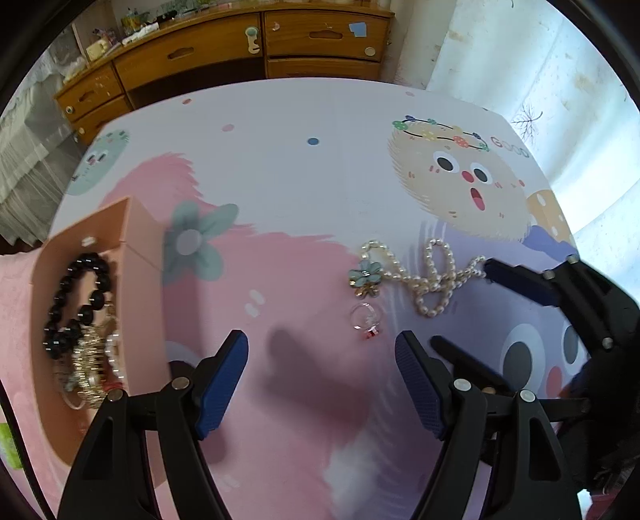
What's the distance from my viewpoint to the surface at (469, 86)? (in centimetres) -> around 28.4 centimetres
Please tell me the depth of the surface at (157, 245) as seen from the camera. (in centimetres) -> around 15.0 centimetres
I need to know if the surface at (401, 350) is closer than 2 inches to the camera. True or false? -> false
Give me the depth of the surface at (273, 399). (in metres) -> around 0.129 metres
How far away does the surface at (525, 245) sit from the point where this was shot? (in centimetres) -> around 17.7 centimetres
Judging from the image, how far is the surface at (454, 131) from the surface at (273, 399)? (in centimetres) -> around 32.2 centimetres
